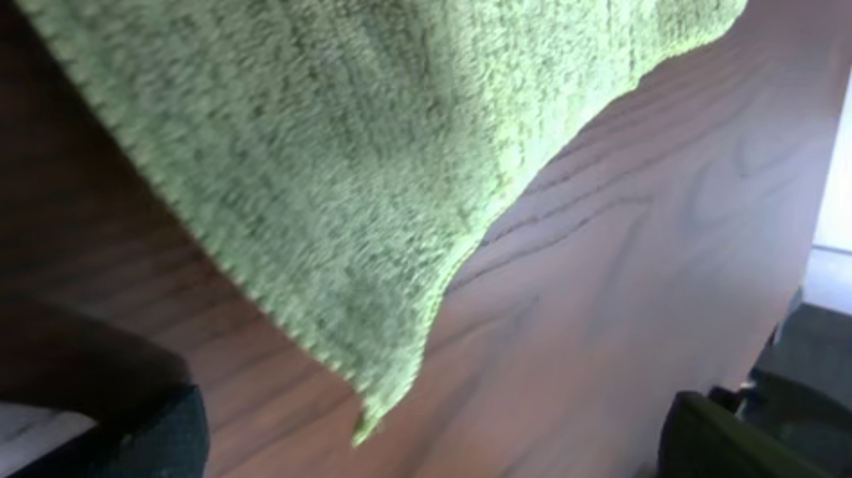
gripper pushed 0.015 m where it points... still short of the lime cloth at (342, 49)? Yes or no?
Yes
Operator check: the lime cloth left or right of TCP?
left
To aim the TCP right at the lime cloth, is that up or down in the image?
up
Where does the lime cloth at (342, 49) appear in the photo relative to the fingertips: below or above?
Above
